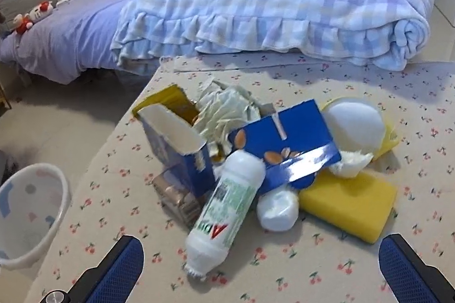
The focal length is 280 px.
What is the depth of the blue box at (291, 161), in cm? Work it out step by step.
Actual size ≈ 7.8 cm
Opposite edges: (269, 115), (304, 188)
Apparent size = √((304 − 269)² + (188 − 115)²) = 81 px
Depth = focal length × actual size ÷ apparent size = 280 × 7.8 ÷ 81 = 27.0 cm
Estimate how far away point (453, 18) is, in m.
1.566
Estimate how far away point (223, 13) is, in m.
0.462
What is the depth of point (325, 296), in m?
0.219
